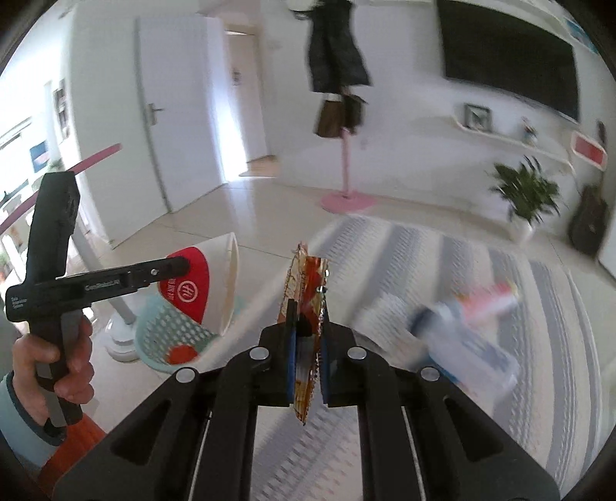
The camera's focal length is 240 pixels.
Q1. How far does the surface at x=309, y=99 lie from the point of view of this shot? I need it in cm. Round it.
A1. 153 centimeters

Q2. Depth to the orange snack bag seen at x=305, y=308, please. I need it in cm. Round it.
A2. 11 centimeters

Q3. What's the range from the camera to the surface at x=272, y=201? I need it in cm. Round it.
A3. 181 centimeters

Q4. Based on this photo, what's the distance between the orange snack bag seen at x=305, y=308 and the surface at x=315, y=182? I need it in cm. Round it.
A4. 190 centimeters

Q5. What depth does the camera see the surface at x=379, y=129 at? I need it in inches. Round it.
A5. 57 inches

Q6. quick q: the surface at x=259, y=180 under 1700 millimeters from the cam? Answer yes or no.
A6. No

